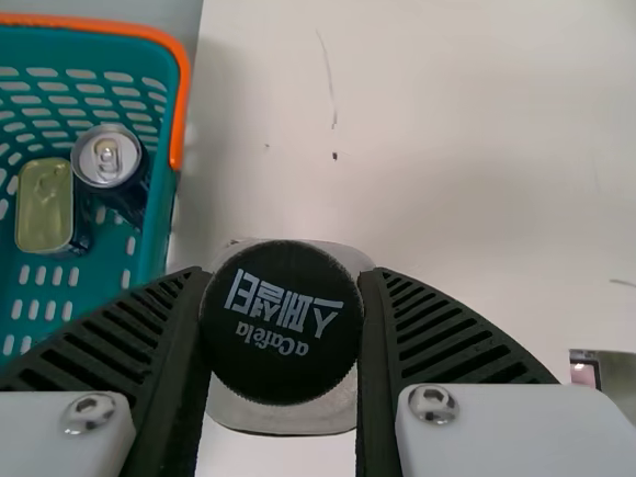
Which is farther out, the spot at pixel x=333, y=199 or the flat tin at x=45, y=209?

the flat tin at x=45, y=209

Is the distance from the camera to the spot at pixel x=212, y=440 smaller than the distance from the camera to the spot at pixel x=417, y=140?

yes

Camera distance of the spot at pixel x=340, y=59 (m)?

0.392 m

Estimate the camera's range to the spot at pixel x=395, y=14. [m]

0.410 m

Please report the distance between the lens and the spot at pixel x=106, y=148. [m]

0.341 m

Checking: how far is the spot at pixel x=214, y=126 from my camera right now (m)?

0.367 m

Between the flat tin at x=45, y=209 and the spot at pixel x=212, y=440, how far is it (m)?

0.296 m

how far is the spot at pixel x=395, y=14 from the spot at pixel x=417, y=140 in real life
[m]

0.136 m

